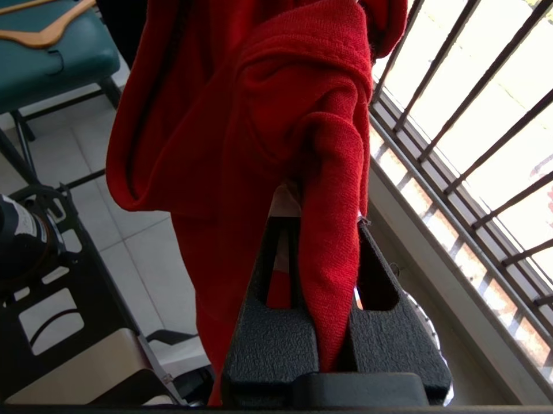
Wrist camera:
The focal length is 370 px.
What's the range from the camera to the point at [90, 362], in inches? Around 16.4 in.
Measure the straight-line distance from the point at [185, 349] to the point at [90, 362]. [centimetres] Around 61.6 cm.
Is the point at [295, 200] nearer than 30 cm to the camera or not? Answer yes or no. Yes.
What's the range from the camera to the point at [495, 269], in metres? Around 0.995 m.
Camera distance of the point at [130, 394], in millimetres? Around 406 mm.
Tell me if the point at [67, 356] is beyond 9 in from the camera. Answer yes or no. Yes.
